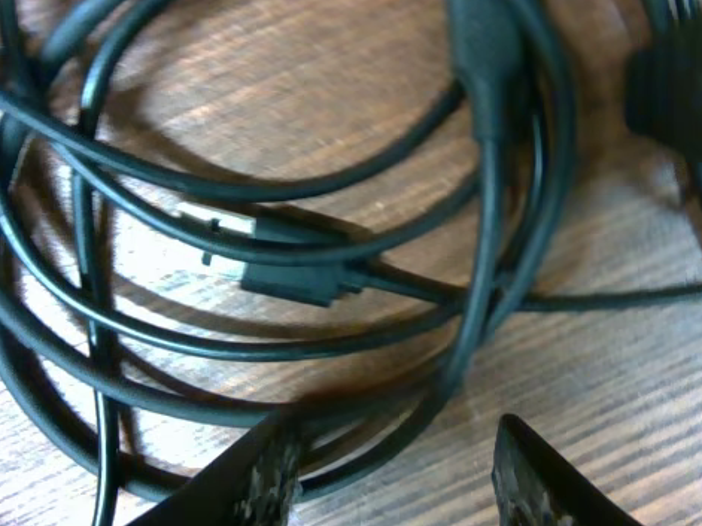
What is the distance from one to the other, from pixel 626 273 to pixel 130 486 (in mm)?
111

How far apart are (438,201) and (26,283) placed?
0.257ft

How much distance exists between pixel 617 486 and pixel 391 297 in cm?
7.1

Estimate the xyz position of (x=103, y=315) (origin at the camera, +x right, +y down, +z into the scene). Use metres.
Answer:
(-0.045, 0.010, 0.093)

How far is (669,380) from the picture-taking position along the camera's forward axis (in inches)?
4.00

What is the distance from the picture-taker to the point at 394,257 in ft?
0.314

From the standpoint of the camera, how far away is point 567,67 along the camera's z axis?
3.34 inches

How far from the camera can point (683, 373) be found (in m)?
0.101

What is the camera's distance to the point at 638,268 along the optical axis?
9.7 centimetres

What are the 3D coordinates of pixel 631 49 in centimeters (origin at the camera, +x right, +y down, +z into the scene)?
(5.5, -4.2, 9.0)

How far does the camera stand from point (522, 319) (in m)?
0.098

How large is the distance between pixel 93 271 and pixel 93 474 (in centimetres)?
4.1

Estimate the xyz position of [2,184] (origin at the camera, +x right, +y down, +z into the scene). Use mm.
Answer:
(-60, -14, 90)

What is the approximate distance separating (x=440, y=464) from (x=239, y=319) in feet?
0.173

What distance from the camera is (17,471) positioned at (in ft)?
0.330

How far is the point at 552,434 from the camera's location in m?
0.103

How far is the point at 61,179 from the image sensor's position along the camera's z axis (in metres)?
0.092

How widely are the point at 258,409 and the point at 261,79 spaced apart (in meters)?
0.063
